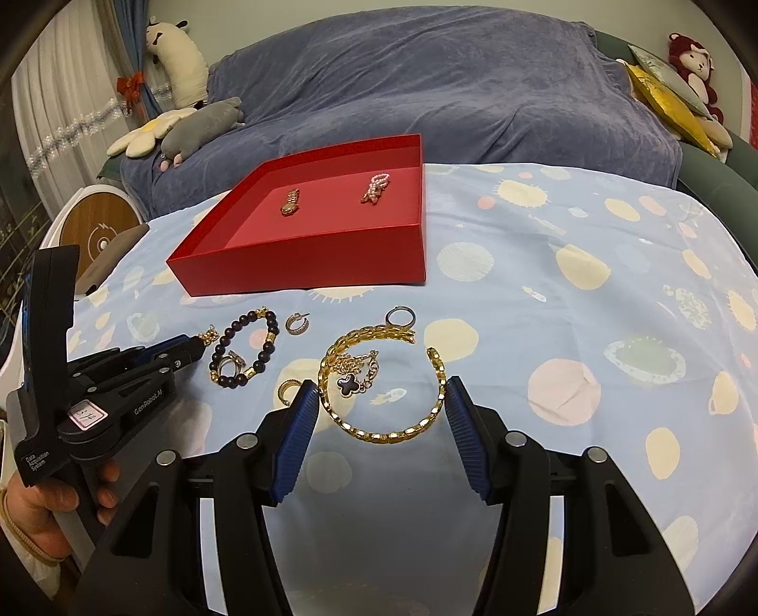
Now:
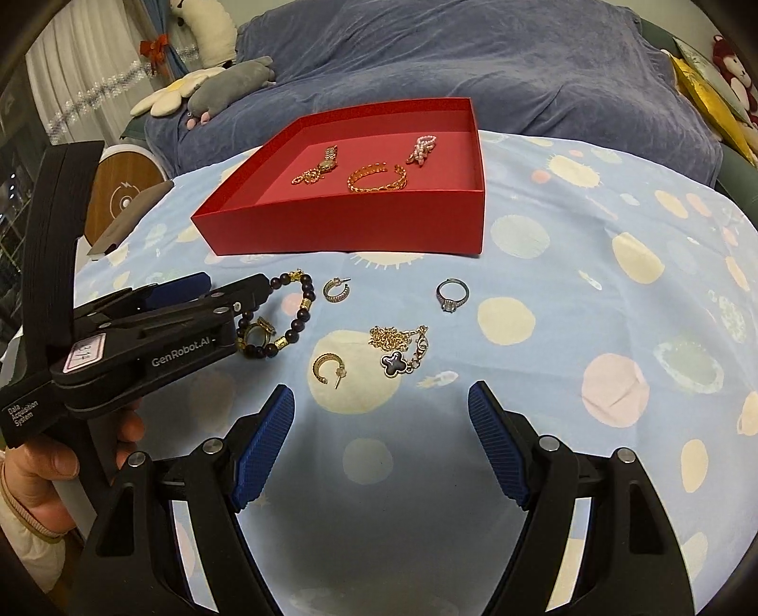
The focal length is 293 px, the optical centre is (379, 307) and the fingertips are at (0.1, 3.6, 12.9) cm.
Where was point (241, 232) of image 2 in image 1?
[212, 274]
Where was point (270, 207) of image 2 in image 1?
[238, 250]
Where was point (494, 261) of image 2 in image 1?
[439, 287]
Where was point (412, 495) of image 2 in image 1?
[371, 501]
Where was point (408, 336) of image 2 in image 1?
[361, 360]
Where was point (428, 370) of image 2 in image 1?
[379, 389]
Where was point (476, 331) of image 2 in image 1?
[423, 351]
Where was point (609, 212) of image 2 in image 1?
[554, 228]
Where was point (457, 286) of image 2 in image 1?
[404, 313]
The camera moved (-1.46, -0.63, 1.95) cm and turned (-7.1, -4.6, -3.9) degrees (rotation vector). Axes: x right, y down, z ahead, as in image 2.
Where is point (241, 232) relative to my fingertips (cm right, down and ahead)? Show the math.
In image 1: (212, 274)
Lens distortion: too large to triangulate
Depth by eye ≈ 21.5 cm
Right of the camera ≈ -11.3 cm
Down from the camera ≈ -6.2 cm
Offset = (right, down, depth) - fingertips = (-11.3, -6.2, 21.5) - (0.1, 3.6, 12.9) = (-11.4, -9.8, 8.6) cm
Would the fingertips close on that exact spot? no
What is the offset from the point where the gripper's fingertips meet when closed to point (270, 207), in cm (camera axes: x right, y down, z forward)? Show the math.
In image 1: (238, 250)
Lens distortion: too large to triangulate
Depth by eye ≈ 18.7 cm
Right of the camera ≈ -7.7 cm
Down from the camera ≈ -7.1 cm
Offset = (right, down, depth) - fingertips = (-7.7, -7.1, 18.7) - (0.1, 3.6, 12.9) = (-7.8, -10.7, 5.8) cm
Would the fingertips close on that exact spot? no
